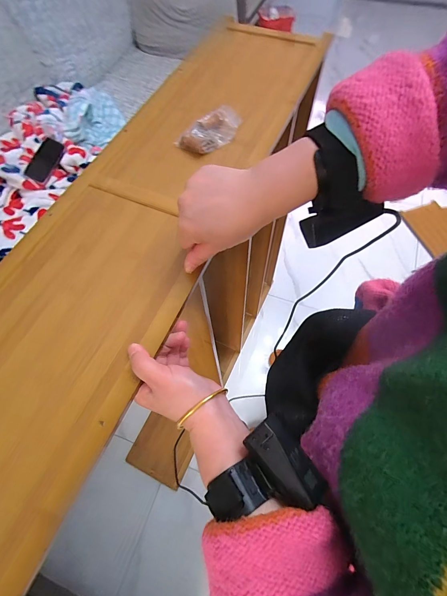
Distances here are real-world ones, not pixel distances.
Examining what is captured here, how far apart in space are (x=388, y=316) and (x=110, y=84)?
1.626 m

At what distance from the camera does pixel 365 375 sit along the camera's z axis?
259mm

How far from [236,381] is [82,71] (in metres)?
1.518

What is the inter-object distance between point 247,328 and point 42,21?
1.472 m

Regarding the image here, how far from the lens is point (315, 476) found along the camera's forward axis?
0.744ft

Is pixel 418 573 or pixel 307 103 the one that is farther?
pixel 307 103

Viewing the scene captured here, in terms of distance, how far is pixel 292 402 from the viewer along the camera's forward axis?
0.351 m

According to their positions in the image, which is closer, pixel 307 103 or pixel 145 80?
pixel 307 103

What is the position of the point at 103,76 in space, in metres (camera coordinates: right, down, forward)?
(-0.565, -1.044, 1.366)

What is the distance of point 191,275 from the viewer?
337 mm

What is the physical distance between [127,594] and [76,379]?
0.961 m

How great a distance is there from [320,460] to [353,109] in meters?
0.276

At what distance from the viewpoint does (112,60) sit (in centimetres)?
139.1

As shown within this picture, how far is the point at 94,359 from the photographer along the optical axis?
0.299 m

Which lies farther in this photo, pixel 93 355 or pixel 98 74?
pixel 98 74

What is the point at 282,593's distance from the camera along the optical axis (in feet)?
0.606

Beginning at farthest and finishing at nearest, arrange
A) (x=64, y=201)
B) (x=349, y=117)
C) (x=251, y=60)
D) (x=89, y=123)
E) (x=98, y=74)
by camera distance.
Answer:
(x=98, y=74) → (x=89, y=123) → (x=251, y=60) → (x=64, y=201) → (x=349, y=117)

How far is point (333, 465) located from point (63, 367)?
10.53 inches

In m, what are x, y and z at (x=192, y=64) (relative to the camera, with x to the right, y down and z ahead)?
(-0.054, -0.414, 0.514)

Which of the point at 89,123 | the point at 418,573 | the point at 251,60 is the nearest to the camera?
the point at 418,573

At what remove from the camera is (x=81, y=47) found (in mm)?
1264

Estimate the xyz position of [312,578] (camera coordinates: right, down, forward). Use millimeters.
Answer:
(59, 185, 191)

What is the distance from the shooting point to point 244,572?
19.5 cm
